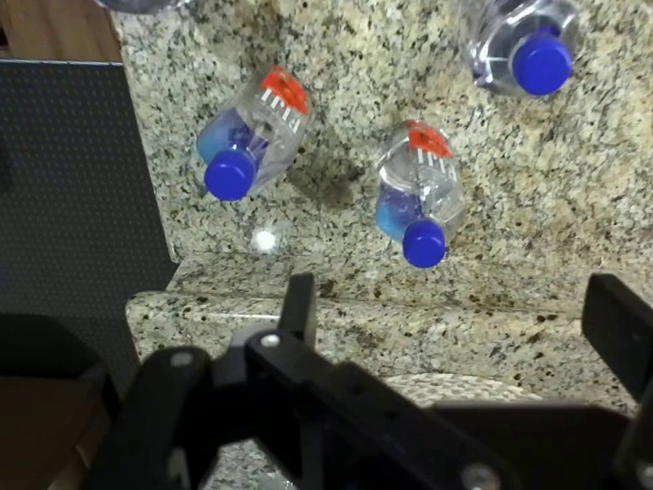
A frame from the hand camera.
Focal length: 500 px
Scanning this photo from top to bottom, which of the blue cap seen at (425, 235) or the blue-capped bottle seen at (249, 140) do you reach last?
=> the blue cap
If I poke the blue cap seen at (425, 235) on its right side, will it slide toward the centre of the photo?
=> yes
Facing the camera, which way do I nudge the blue cap seen at (425, 235) so it gets nearer the blue-capped bottle seen at (249, 140), my right or left?
=> right
Reading the photo as a north-up map, which of the blue-capped bottle seen at (249, 140) or the blue cap seen at (425, 235) would you reach first when walking in from its northern edge?
=> the blue-capped bottle
